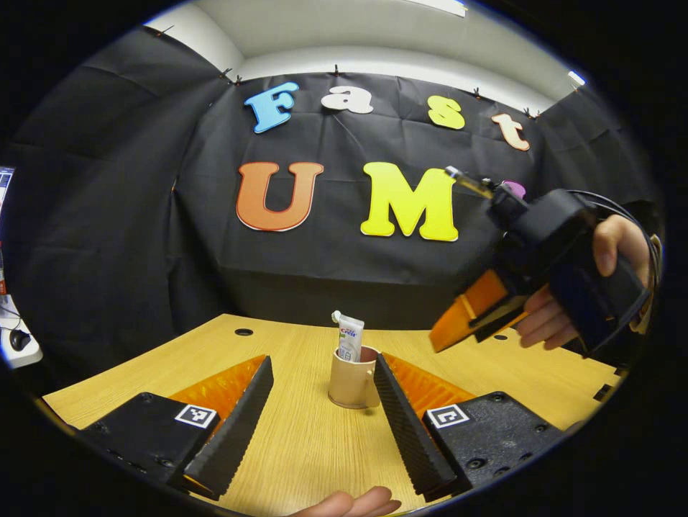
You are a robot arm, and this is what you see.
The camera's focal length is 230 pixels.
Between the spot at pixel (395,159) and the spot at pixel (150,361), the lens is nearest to the spot at pixel (150,361).
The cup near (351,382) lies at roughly 28.4 centimetres from the camera.
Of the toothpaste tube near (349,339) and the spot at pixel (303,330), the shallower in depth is the toothpaste tube near (349,339).
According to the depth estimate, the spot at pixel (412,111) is 78.5 centimetres from the camera.
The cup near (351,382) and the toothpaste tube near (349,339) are 7.7 centimetres apart.
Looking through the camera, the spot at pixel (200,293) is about 66.1 centimetres away.
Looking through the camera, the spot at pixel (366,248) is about 74.1 centimetres away.
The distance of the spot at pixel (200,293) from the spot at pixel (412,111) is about 120.5 centimetres.
